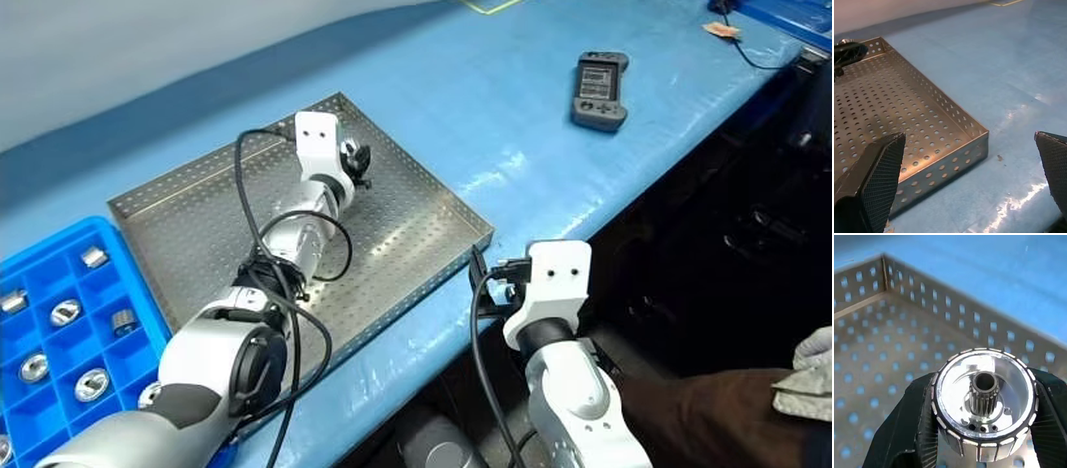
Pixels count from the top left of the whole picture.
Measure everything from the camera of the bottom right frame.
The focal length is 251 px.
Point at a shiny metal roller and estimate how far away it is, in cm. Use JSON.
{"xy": [982, 413], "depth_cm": 8.4}
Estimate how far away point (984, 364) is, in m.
0.098
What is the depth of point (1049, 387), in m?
0.081
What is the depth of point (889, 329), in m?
0.222
